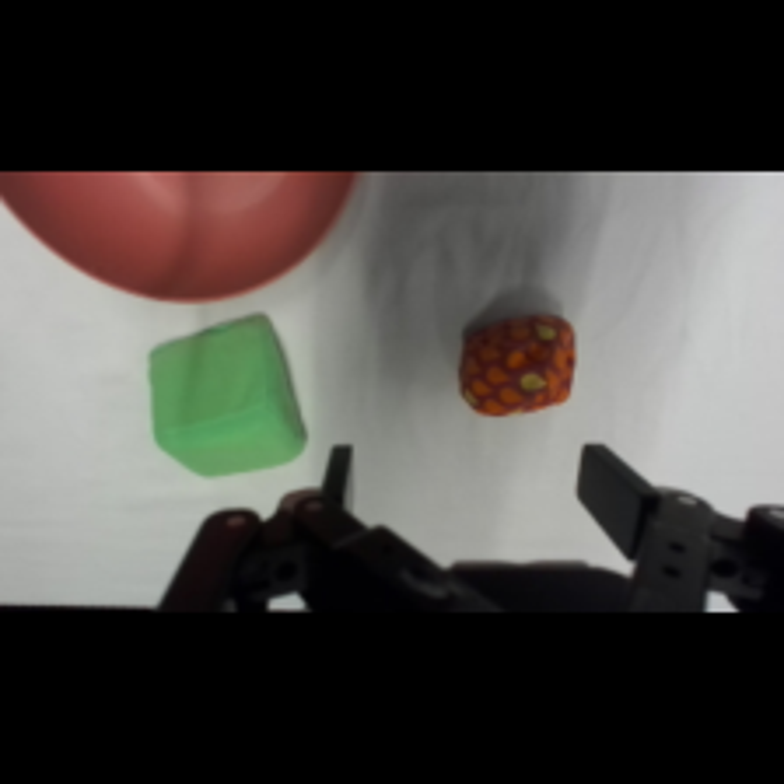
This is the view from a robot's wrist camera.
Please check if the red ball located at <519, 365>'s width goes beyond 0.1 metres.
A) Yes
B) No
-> B)
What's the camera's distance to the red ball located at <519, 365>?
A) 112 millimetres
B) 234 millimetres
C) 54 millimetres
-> B)
